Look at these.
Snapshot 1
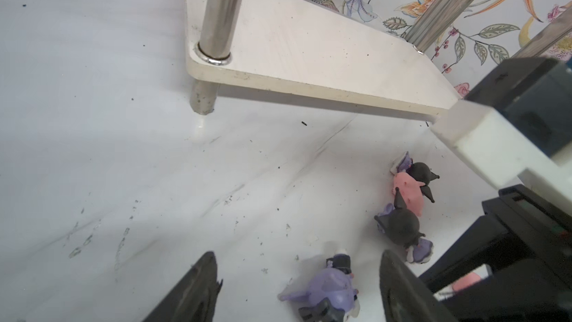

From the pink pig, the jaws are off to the left as seen in the photo.
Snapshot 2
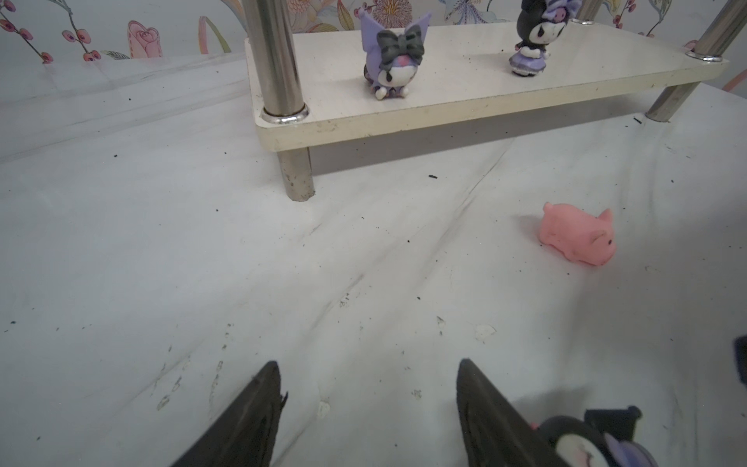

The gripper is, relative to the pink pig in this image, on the left.
